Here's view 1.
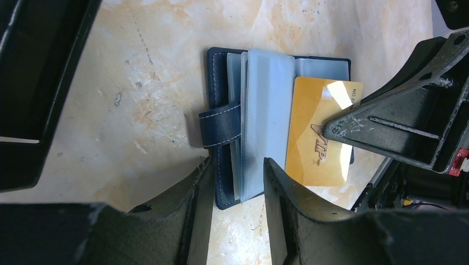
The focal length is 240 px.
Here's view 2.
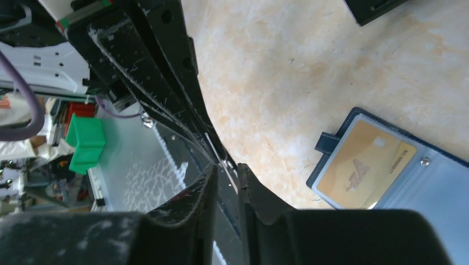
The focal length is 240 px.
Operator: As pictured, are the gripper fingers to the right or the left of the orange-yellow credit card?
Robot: left
